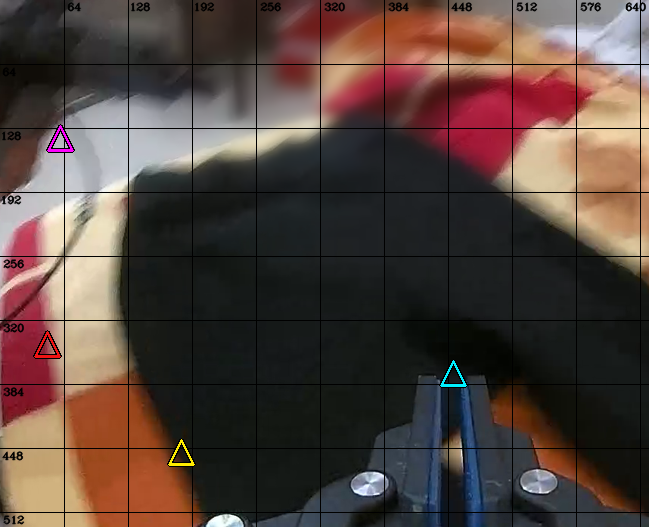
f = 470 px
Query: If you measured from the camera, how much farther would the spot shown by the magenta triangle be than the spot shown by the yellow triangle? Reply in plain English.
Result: The difference in camera distance, the spot shown by the magenta triangle minus the spot shown by the yellow triangle, is 1549 millimetres.
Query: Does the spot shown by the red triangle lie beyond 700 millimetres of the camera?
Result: Nope.
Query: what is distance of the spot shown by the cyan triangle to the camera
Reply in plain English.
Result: From the lens, the spot shown by the cyan triangle is about 226 millimetres away.
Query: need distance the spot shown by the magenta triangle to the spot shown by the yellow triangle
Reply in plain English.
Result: Going straight from the spot shown by the magenta triangle to the spot shown by the yellow triangle covers 2005 millimetres.
